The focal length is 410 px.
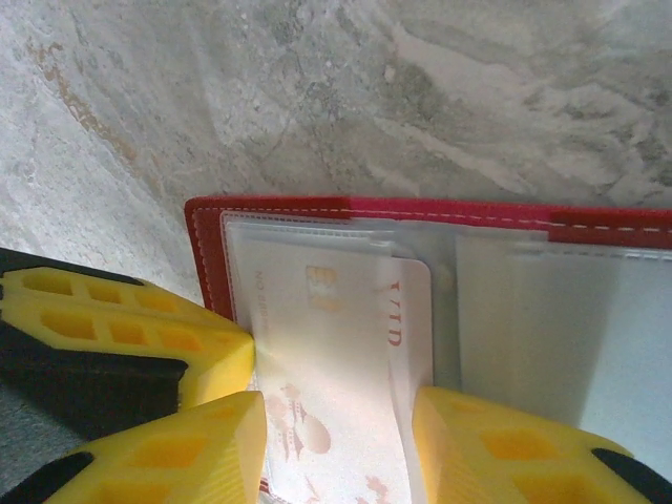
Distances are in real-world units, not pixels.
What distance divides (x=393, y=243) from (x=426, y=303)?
15 millimetres

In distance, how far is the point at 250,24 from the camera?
0.10 metres

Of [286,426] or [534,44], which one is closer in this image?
[534,44]

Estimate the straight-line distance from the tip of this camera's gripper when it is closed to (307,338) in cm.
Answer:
2.2

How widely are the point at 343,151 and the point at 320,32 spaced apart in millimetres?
25

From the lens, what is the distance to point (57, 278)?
3.92 inches

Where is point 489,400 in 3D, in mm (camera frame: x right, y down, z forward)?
(32, 31, 86)

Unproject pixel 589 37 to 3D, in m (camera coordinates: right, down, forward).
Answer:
(0.038, -0.033, 0.062)

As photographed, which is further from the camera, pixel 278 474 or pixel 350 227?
pixel 278 474

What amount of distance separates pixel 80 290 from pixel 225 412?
0.165ft

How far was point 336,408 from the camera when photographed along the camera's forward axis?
0.11 m

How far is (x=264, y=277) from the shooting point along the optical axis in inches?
4.45

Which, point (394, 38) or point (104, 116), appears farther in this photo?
point (104, 116)

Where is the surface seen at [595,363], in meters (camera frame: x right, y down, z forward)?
(0.046, 0.020, 0.072)

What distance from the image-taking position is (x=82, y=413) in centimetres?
7.5

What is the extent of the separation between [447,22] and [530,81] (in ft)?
0.06

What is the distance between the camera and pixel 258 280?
11.5 centimetres

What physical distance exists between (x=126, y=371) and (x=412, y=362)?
59mm

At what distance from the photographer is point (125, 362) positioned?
3.13 inches

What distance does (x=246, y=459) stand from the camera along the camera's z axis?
75mm

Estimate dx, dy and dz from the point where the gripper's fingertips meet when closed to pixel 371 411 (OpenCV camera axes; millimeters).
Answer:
(7, 5, 10)

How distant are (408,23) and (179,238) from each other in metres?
0.10

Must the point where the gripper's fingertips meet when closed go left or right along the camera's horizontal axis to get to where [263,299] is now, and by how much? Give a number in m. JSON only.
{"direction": "left", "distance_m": 0.022}

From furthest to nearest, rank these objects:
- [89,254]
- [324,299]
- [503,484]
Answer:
[89,254]
[324,299]
[503,484]

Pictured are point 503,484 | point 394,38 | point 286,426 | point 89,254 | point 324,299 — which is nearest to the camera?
point 503,484

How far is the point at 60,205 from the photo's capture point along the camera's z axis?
18.8 cm

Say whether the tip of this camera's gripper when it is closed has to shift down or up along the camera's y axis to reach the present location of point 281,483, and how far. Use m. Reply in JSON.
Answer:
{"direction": "down", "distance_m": 0.042}
